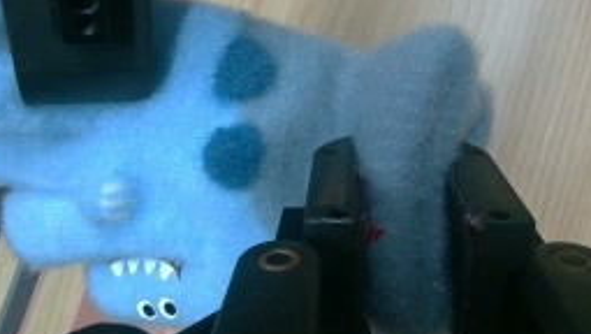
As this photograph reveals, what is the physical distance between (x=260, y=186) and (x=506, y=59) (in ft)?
0.61

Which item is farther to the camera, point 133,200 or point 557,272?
point 133,200

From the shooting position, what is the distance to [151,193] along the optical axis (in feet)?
0.40

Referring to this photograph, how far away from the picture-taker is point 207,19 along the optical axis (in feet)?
0.34

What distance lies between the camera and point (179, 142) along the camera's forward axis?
0.11 m

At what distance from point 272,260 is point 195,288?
0.06 meters

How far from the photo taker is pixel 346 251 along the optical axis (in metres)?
0.07

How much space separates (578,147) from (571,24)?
0.06m

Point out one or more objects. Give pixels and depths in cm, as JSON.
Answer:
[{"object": "blue plush monster", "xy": [207, 140], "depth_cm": 10.1}]

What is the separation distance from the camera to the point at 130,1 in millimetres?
84

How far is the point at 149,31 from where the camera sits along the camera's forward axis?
0.09m

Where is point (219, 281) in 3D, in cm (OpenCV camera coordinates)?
(-1.7, 2.6, 11.7)

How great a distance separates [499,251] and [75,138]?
95 millimetres

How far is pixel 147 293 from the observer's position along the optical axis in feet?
0.42

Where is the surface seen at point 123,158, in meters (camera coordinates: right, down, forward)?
(-0.039, -0.002, 0.120)

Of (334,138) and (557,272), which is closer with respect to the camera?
(557,272)

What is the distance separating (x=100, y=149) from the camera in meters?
0.12

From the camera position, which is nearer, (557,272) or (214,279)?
(557,272)
